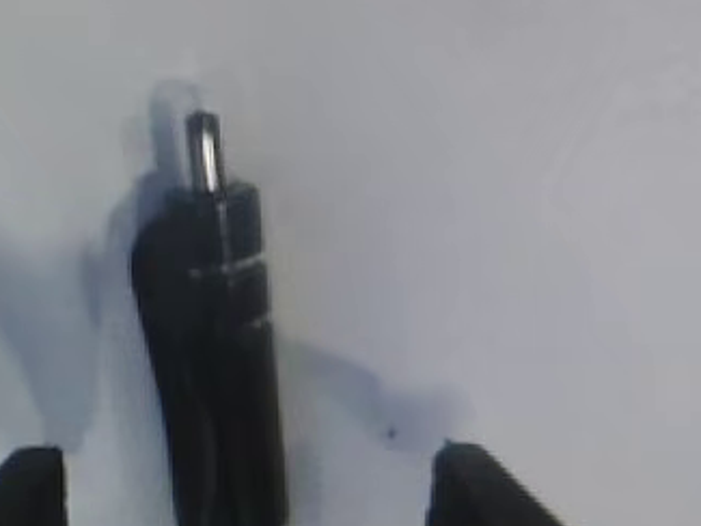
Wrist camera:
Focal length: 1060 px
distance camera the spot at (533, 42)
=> 0.128 m from the camera.
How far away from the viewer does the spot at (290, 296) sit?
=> Its depth is about 0.132 m.
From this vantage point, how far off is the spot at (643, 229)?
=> Roughly 0.136 m from the viewpoint.
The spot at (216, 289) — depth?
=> The spot at (216, 289) sits about 0.121 m away.
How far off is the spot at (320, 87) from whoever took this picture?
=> Roughly 0.125 m.
